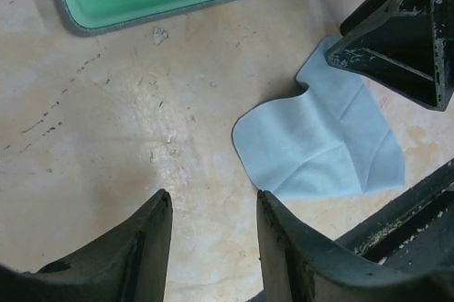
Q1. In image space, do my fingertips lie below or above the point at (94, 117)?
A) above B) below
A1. B

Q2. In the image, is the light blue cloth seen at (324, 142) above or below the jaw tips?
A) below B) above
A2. B

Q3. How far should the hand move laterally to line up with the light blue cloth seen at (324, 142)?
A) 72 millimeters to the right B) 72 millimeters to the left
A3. A

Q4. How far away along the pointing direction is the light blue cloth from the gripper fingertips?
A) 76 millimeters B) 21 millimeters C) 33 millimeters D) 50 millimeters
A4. A

